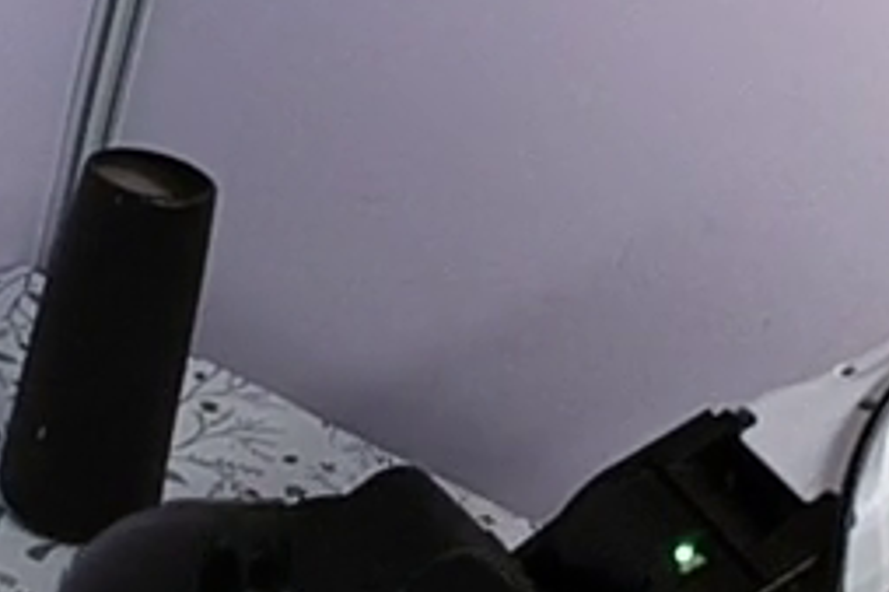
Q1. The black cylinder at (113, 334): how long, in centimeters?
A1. 22 cm

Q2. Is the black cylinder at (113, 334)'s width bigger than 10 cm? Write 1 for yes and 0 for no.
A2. 0

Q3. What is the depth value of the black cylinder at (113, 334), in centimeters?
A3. 60 cm

